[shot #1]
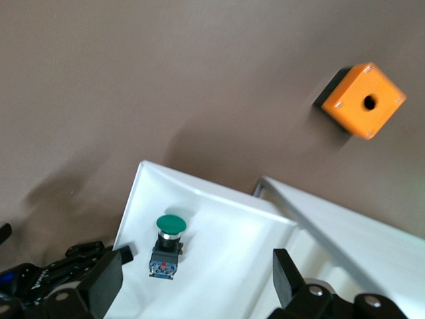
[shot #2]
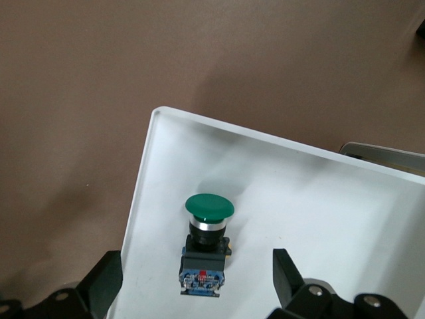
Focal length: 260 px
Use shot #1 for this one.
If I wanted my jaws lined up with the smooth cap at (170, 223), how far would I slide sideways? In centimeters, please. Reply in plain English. Looks like 4.0 cm left.
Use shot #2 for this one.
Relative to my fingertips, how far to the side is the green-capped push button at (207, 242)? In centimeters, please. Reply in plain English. Estimate: 0.6 cm right.
